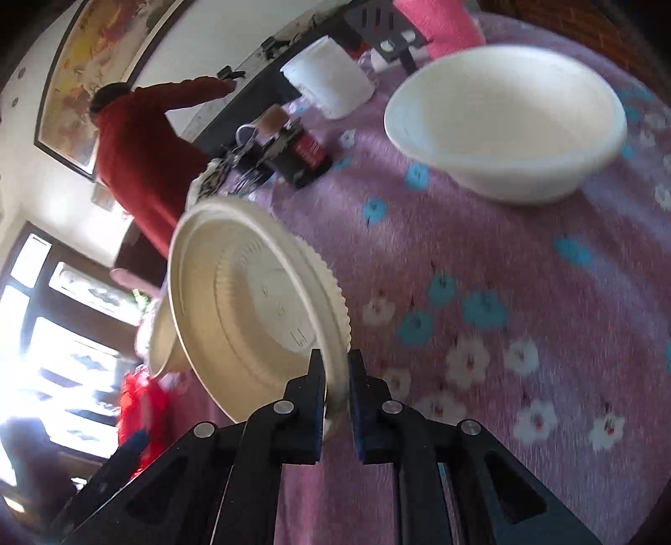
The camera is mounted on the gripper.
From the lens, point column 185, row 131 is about 1355 mm away.
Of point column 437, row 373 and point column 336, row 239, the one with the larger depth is point column 336, row 239.
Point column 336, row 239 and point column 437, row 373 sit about 125 mm from each other.
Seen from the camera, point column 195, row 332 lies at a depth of 165 mm.
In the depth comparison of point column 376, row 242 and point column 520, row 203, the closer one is point column 520, row 203.
